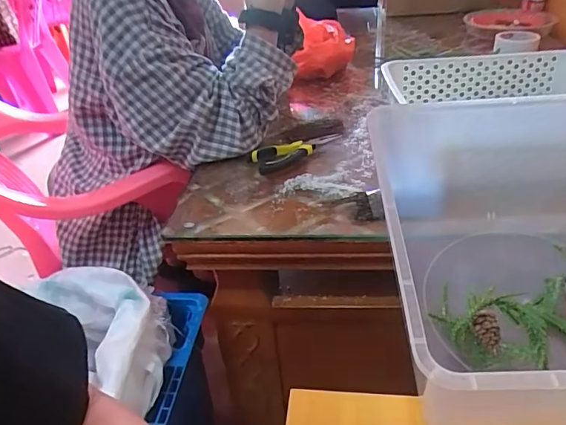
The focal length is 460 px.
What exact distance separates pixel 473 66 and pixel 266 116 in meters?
0.333

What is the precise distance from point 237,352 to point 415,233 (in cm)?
36.3

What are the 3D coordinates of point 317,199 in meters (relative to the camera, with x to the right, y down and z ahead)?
(0.047, -0.017, 0.611)

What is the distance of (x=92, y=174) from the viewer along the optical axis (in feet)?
2.830

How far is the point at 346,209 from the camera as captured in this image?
0.583m

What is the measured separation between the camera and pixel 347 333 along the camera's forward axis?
0.651 meters

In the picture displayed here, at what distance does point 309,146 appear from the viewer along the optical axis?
71.4 cm

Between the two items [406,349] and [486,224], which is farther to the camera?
[406,349]

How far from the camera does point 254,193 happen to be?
25.26 inches

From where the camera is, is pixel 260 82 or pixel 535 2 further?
pixel 535 2

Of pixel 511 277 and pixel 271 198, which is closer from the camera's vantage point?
pixel 511 277

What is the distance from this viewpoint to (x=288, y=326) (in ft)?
2.182

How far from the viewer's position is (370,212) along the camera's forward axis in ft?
1.859

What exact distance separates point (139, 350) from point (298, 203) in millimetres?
305

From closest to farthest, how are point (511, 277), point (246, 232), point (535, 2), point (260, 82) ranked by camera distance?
point (511, 277)
point (246, 232)
point (260, 82)
point (535, 2)

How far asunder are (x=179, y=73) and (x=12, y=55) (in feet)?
7.208

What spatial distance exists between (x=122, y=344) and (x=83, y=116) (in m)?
0.382

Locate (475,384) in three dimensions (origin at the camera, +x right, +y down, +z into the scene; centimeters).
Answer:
(10.6, 9.5, 24.8)

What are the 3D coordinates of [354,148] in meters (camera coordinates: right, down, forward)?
(0.118, -0.105, 0.743)

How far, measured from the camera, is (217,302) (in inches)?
26.51

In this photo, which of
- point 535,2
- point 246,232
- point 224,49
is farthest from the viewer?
point 535,2

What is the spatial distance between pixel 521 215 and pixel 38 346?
0.506 meters

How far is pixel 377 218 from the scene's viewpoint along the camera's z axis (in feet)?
1.849
